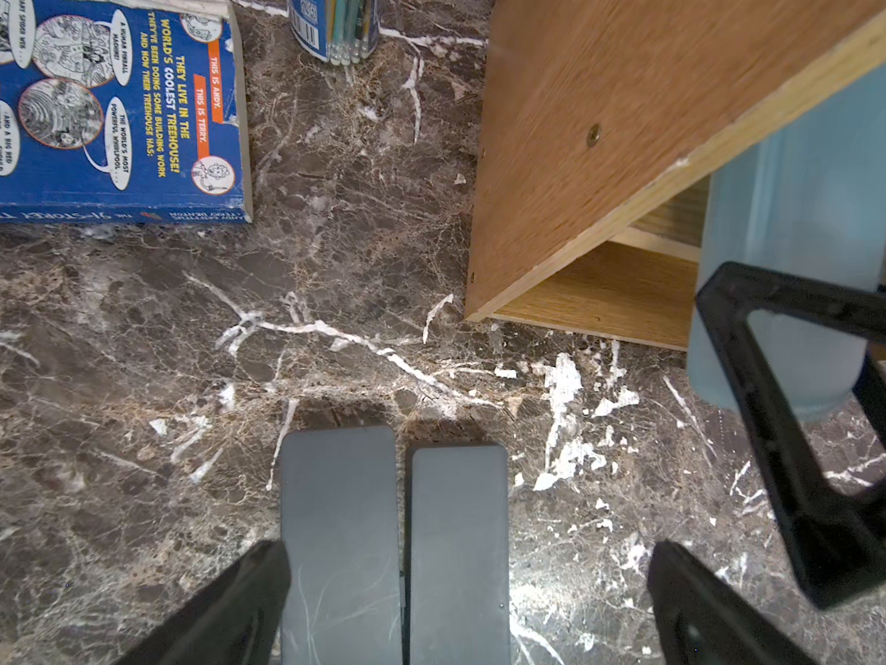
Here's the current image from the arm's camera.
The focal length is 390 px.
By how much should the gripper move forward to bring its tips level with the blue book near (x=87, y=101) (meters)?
0.19
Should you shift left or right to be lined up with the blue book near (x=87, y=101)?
left
